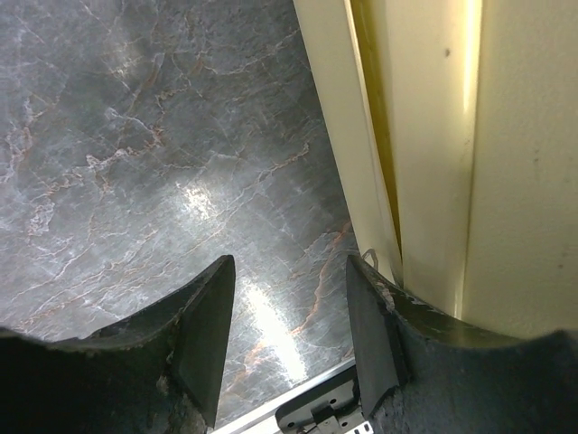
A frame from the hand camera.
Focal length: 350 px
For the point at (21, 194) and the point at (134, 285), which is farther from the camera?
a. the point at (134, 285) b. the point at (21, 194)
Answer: a.
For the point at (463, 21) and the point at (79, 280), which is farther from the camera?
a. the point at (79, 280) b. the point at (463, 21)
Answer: a.
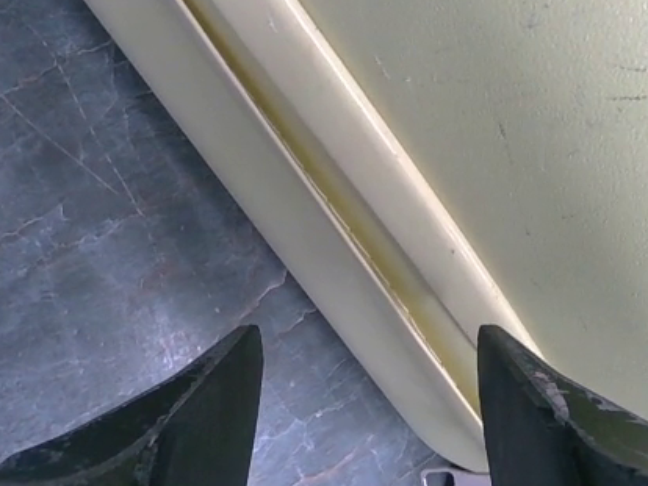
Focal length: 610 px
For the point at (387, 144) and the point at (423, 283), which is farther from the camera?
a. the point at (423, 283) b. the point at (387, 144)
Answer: a.
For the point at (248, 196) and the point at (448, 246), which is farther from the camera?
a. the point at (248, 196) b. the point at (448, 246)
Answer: a.
